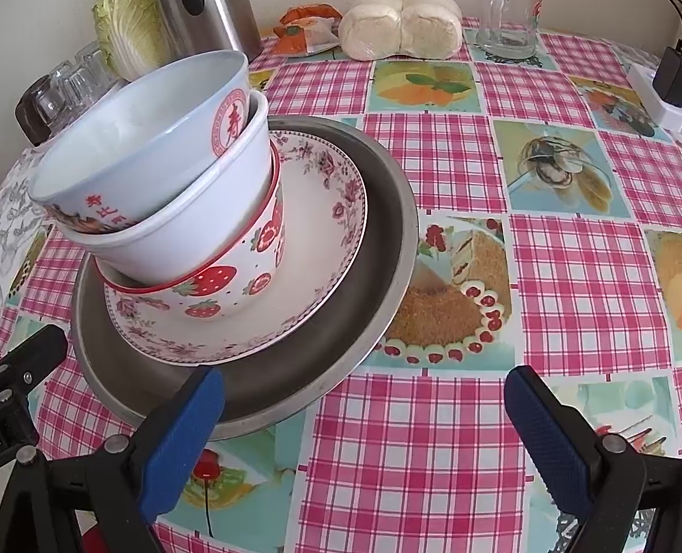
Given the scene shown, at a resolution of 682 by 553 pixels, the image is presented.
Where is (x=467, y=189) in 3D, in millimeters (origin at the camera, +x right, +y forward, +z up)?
(99, 263, 69)

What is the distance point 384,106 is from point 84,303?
317 mm

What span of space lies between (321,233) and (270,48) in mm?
413

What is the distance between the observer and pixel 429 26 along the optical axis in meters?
0.326

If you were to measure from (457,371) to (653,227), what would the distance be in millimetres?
219

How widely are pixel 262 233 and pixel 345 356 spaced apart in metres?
0.065

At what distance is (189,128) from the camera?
3.97 inches

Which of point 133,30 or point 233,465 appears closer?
point 233,465

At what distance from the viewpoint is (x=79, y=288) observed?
7.87 inches

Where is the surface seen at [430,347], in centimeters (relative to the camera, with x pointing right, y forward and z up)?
(5.4, 20.7, -4.3)

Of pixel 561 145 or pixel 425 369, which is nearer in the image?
pixel 425 369

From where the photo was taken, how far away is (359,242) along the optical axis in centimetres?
17.9

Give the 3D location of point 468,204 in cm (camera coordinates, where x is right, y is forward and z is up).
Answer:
(9.6, 25.6, 5.4)

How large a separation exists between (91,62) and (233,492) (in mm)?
705

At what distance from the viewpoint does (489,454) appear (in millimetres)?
168

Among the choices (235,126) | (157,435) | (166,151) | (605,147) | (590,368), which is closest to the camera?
(157,435)

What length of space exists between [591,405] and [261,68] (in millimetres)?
514

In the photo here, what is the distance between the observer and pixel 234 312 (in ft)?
0.629

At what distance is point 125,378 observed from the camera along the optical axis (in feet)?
0.570

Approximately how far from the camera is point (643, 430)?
5.87 inches

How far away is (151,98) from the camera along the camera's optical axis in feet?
0.532

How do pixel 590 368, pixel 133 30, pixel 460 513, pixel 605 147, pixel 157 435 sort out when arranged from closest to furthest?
pixel 157 435, pixel 460 513, pixel 590 368, pixel 605 147, pixel 133 30

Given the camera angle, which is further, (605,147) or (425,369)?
(605,147)
